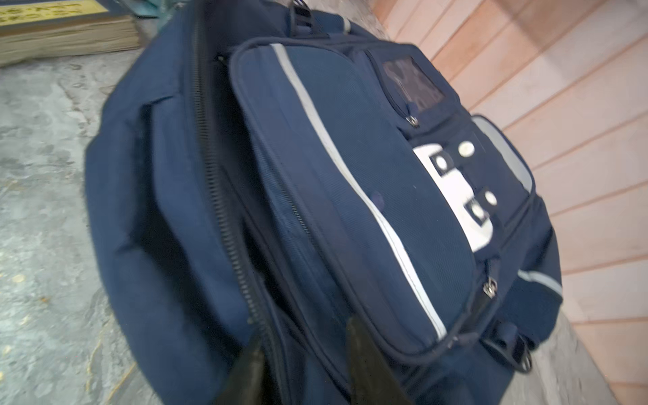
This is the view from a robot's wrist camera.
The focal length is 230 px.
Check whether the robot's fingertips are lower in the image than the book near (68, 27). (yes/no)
yes

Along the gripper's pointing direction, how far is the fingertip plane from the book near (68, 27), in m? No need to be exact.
0.17 meters

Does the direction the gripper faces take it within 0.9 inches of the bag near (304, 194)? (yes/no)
no

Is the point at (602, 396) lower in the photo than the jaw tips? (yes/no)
yes

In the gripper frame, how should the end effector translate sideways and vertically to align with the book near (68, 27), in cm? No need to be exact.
left: 20 centimeters, up: 12 centimeters

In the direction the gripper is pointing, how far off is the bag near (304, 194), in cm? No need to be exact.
5 centimeters

